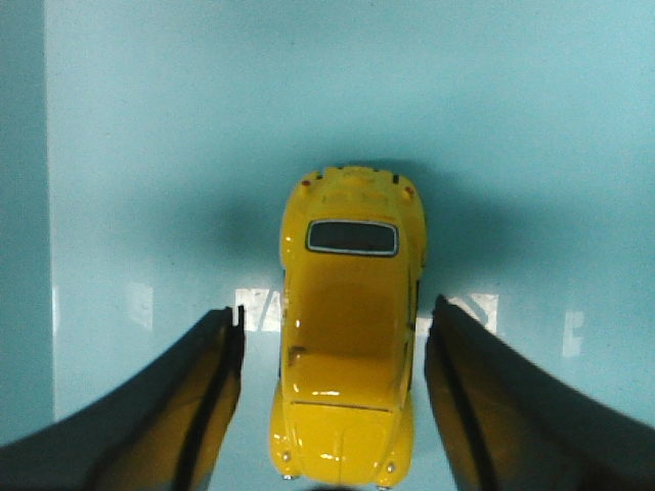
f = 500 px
> how far away is pixel <94, 209> from the camera in this shot
A. 76.7 centimetres
B. 37.6 centimetres
C. 18.5 centimetres
C.
> How much extra depth does pixel <155, 299> have over pixel <188, 406>?
A. 18.1 centimetres
B. 9.8 centimetres
C. 5.3 centimetres
B.
> Is pixel <438, 362> nearer the camera than pixel <425, 322> is?
A. Yes
B. No
A.
> Pixel <103, 308> further away than pixel <577, 431>?
A. Yes
B. No
A.
